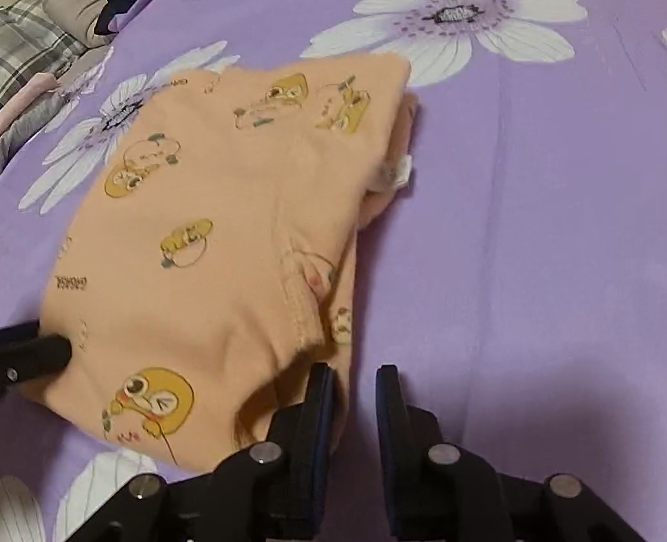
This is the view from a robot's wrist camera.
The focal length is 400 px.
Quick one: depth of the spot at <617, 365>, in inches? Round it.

Approx. 4 in.

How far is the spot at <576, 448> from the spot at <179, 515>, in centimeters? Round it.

Approx. 11 cm.

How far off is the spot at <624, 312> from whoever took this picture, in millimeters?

Approx. 111 mm.

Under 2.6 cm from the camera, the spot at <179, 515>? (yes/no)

No.

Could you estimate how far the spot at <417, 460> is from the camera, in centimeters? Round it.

Approx. 8 cm.

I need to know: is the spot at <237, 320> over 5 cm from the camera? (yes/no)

Yes.

